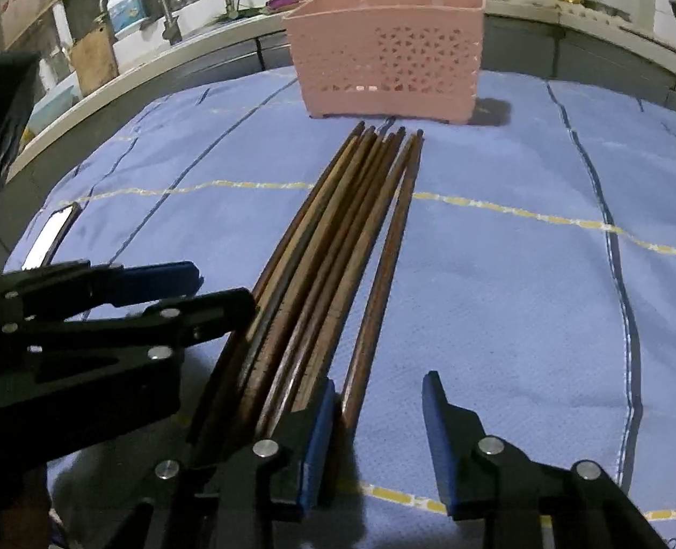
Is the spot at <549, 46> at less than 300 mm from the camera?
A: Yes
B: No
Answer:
B
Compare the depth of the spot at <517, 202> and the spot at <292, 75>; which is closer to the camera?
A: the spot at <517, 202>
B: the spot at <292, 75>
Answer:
A
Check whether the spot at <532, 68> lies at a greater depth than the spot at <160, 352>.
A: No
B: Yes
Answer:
B
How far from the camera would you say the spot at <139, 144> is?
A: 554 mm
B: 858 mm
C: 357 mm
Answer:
C
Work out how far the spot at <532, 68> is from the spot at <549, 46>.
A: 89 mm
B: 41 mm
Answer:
A
